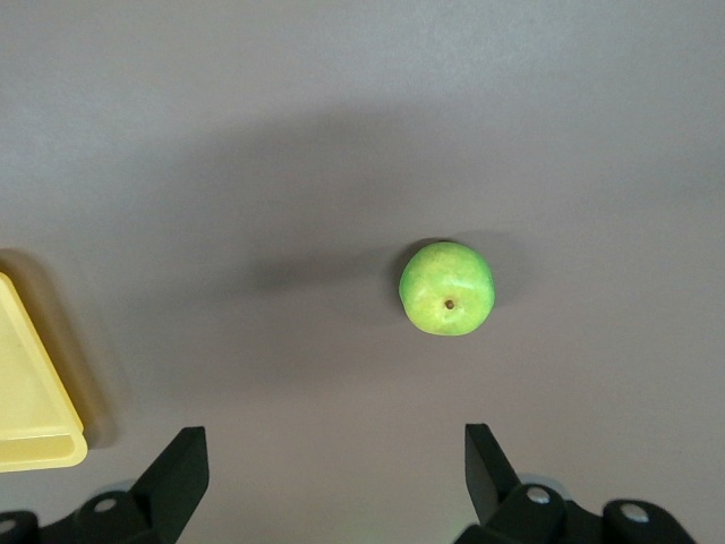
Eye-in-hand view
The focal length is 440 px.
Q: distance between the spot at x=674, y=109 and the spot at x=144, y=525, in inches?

17.4 inches

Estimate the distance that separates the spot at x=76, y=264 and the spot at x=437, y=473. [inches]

18.3 inches

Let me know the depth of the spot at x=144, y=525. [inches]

3.9 inches

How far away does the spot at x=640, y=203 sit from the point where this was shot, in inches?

15.3 inches

